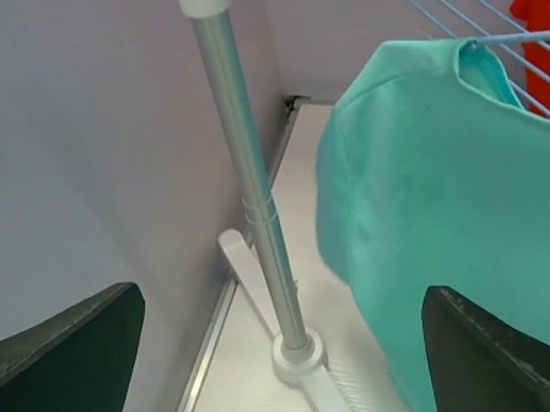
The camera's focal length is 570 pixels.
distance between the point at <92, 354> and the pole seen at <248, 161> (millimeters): 256
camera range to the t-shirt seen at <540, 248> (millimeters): 321
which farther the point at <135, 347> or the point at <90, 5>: point at <90, 5>
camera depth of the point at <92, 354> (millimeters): 119
